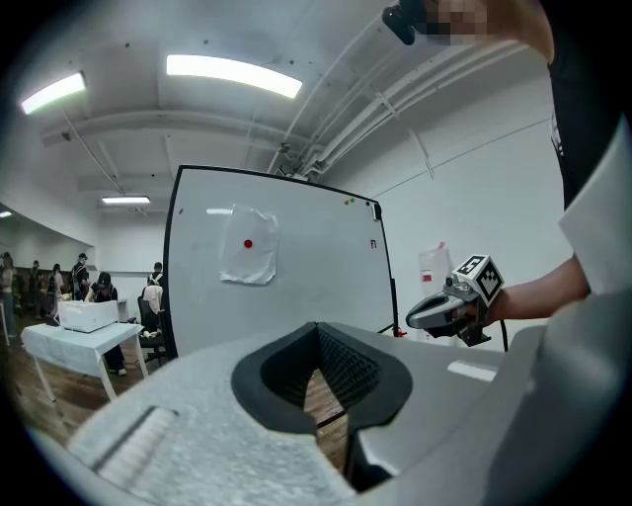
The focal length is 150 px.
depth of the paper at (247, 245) 0.551 m
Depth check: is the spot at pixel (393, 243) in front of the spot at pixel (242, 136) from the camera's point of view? yes
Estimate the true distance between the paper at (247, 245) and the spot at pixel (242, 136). 2.519 m
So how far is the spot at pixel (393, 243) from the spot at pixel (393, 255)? 0.134 m
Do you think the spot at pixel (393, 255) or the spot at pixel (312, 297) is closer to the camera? the spot at pixel (312, 297)
